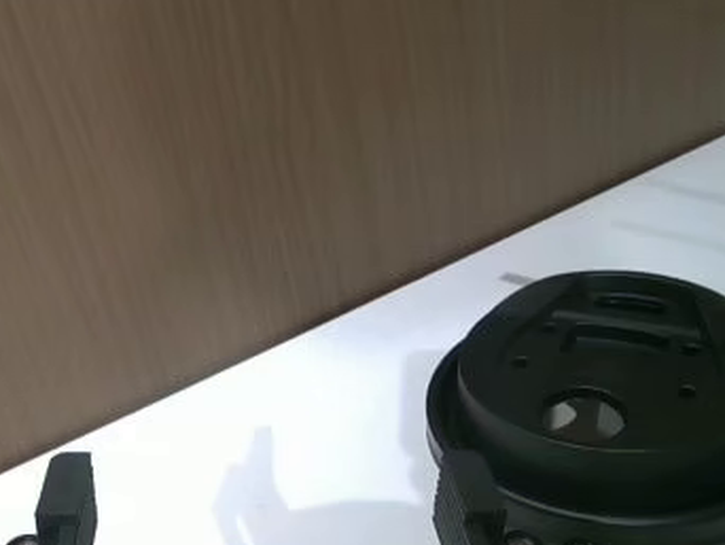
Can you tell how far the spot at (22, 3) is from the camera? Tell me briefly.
310 mm.
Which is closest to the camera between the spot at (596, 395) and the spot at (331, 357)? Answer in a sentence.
That's the spot at (596, 395).
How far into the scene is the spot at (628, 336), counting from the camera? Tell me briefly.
About 221 mm from the camera.
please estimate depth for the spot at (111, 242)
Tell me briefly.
Estimated at 365 mm.
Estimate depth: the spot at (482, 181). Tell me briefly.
Depth: 483 mm.
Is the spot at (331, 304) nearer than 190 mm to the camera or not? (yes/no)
no
